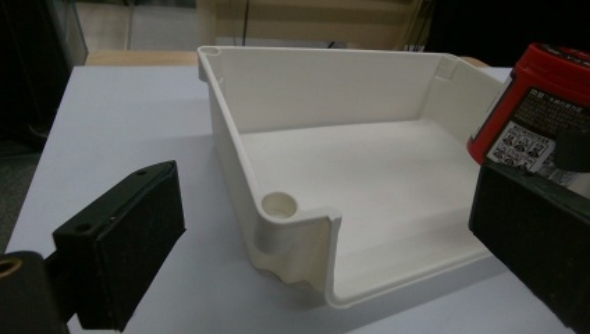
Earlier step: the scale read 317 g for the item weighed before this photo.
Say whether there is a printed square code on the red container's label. Yes
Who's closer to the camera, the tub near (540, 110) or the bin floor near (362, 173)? tub
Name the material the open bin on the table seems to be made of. Plastic
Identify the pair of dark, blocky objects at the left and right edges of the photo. They are the jaws of the gripper.
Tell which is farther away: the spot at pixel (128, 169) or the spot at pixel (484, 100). spot at pixel (484, 100)
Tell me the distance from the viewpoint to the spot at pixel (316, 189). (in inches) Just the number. 10.3
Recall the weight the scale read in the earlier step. 317 g
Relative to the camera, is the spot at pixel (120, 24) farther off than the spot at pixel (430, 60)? yes
